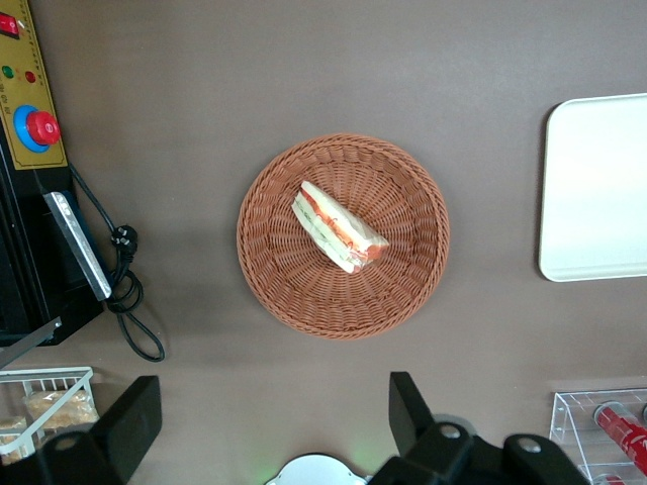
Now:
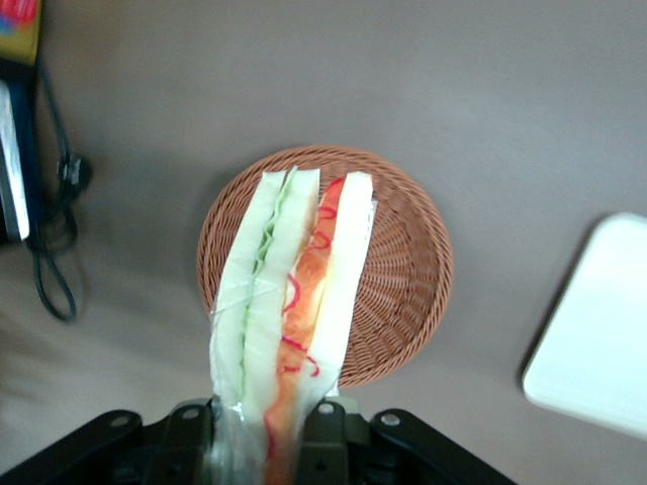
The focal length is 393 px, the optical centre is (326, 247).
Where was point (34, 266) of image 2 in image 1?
[120, 324]
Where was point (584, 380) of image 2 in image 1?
[592, 248]
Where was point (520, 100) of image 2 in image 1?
[444, 44]
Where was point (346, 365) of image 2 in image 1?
[389, 308]
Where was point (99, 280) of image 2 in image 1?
[172, 317]
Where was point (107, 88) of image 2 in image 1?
[125, 165]
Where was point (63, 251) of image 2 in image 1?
[136, 304]
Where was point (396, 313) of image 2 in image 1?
[414, 252]
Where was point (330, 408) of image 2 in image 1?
on the gripper
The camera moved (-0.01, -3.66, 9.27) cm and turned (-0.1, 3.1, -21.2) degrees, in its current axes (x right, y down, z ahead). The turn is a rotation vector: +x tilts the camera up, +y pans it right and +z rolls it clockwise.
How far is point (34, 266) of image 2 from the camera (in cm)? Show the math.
Match in image 1: (120, 324)
Lens distortion: small
Corrected for the turn = (120, 324) rotated by (0.1, -3.1, 21.2) degrees = (78, 240)
Parallax in x = 78 - 34 = 44 px
Pixels from centre = 78 - 326 = -248 px
Depth = (focal length * move right - pixels from centre * move ahead) / parallax = (393 * (-0.01) - (-248) * 9.27) / 44 = (-3.93 - (-2298.96)) / 44 = 2295.03 / 44 = 52.2 cm
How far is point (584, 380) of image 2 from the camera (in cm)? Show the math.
Match in image 1: (592, 248)
Lens distortion: small
Corrected for the turn = (592, 248) rotated by (0.1, -3.1, 21.2) degrees = (545, 336)
Parallax in y = 336 - 380 = -44 px
Pixels from centre = 336 - 247 = 89 px
Depth = (focal length * move down - pixels from centre * move ahead) / parallax = (393 * (-3.66) - 89 * 9.27) / (-44) = (-1438.38 - 825.03) / (-44) = -2263.41 / (-44) = 51.4 cm
